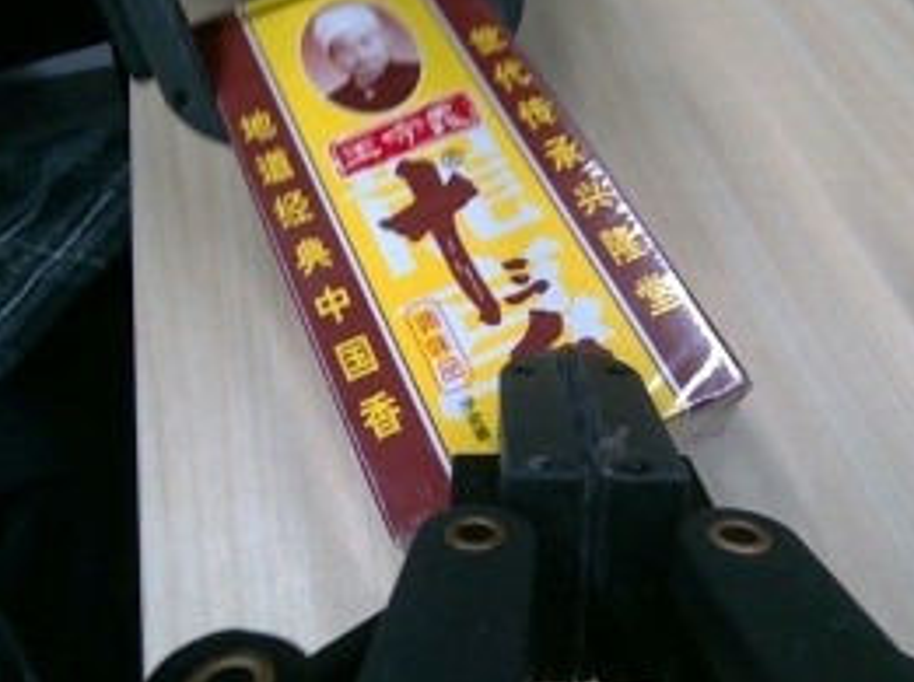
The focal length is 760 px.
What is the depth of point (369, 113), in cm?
14.3
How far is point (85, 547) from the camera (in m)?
0.19
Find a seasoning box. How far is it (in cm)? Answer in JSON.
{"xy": [467, 253], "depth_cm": 12.9}
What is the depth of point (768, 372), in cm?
15.7
